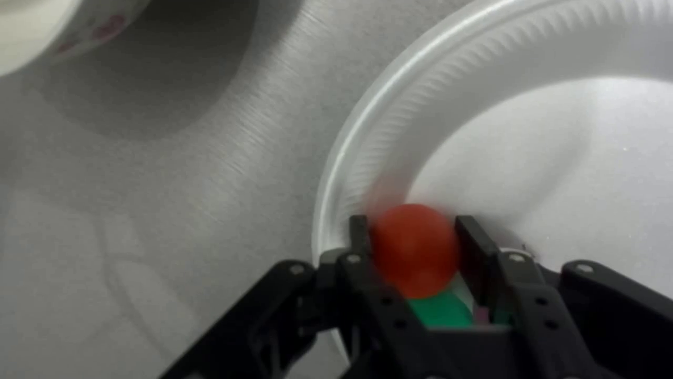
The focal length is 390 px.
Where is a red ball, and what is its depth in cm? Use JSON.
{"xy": [412, 233], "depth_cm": 14.8}
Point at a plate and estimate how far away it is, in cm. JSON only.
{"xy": [508, 130], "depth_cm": 15.4}
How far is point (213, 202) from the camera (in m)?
0.221
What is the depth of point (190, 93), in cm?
20.4
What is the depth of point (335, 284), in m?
0.120
